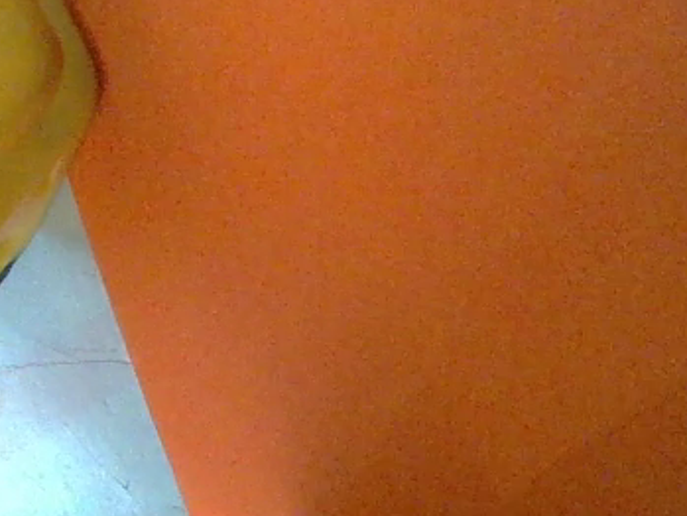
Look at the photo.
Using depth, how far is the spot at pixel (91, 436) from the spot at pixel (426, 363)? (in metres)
Estimated: 0.077 m.

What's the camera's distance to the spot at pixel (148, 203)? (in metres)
Depth: 0.078 m.

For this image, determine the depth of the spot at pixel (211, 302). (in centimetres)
The depth is 7.8 cm.

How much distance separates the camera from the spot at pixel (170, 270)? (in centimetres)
Close to 8.1 cm.

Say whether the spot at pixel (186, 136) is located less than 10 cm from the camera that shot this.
Yep.

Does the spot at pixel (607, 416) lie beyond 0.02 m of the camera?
Yep.

